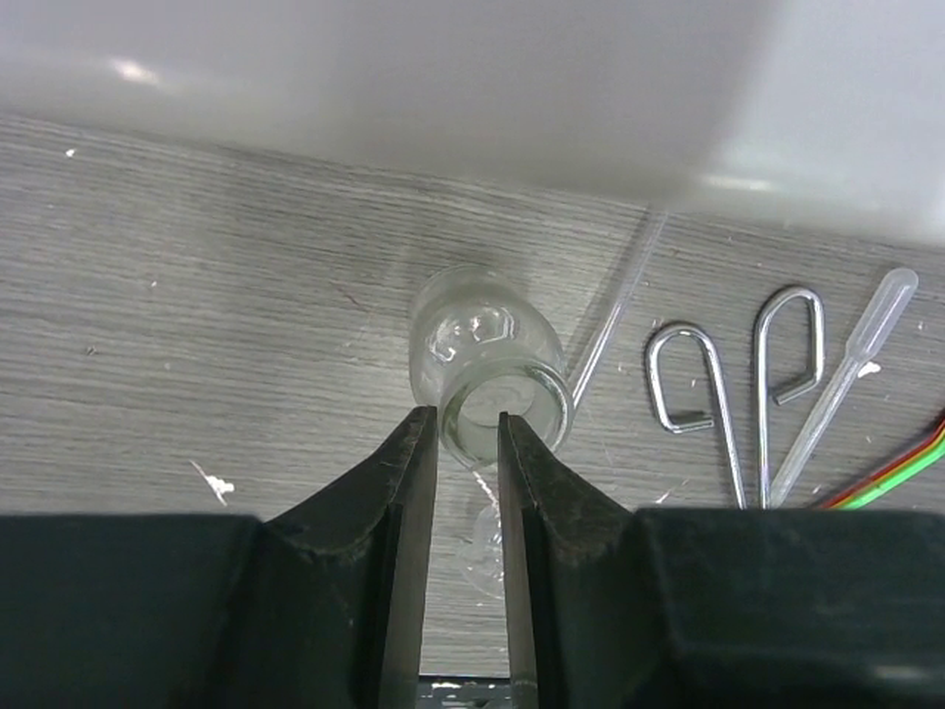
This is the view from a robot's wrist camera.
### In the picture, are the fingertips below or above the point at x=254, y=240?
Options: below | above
below

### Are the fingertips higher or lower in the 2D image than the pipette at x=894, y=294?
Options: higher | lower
lower

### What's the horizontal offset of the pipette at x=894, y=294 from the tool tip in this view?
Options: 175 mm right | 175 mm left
175 mm right

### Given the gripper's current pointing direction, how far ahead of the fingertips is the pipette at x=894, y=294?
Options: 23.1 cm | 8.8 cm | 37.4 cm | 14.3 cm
8.8 cm

